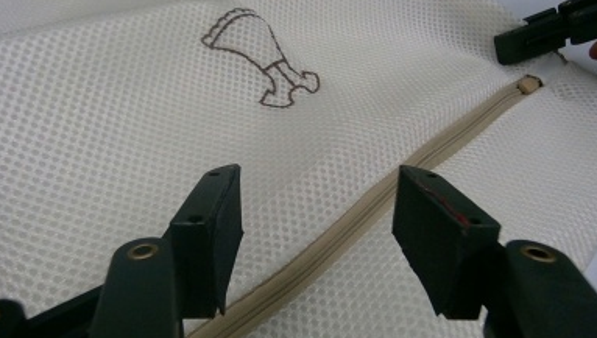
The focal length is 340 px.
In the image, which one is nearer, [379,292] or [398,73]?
[379,292]

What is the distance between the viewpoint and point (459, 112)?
0.720 feet

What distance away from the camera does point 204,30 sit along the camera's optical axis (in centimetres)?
20.6

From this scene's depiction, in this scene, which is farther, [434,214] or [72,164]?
[72,164]

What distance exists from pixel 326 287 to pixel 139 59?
0.15m

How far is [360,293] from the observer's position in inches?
5.65

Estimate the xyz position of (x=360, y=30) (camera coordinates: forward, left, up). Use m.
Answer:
(0.259, -0.047, 0.105)

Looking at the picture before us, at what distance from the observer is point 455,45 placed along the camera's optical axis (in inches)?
10.54

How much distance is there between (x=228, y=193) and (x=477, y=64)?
245mm

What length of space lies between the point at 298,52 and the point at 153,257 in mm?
194

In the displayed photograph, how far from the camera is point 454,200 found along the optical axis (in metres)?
0.08

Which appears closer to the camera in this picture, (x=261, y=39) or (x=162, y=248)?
(x=162, y=248)

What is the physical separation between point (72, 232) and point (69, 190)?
0.02 m

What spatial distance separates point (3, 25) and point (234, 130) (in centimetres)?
16.2

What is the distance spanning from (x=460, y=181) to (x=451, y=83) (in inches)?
3.30

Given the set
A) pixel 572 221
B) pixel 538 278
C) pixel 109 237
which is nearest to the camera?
pixel 538 278

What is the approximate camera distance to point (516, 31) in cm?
25.8

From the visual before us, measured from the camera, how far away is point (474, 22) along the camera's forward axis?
270mm

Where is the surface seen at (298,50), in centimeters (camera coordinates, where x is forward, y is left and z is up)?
(23.2, 0.0, 8.1)

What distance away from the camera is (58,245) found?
0.13 meters

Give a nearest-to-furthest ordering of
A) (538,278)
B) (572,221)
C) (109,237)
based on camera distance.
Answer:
(538,278) → (109,237) → (572,221)

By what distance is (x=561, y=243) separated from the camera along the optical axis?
17.8 centimetres

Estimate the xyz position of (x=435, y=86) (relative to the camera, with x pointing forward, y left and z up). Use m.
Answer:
(0.234, -0.093, 0.056)
